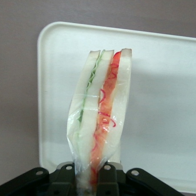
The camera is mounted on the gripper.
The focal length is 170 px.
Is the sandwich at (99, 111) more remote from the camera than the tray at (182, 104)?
No
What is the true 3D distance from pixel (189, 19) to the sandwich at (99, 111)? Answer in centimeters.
Roughly 20.2 centimeters
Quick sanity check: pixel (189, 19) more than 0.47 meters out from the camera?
No
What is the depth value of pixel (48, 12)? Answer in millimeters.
Roughly 239 millimeters
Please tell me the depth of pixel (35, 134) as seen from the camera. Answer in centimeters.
Roughly 29.9 centimeters
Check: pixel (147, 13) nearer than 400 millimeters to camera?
Yes
